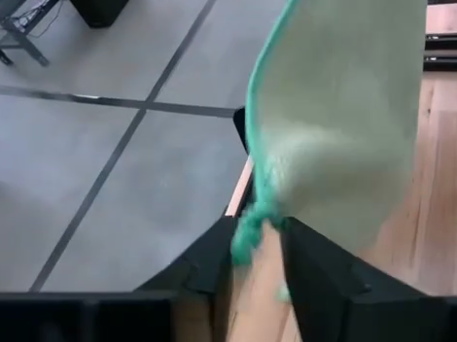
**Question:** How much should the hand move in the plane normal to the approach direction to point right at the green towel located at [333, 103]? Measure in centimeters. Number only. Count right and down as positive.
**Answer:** [3.5, -3.8]

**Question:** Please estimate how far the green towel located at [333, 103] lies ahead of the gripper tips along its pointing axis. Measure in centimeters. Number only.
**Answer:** 5.3

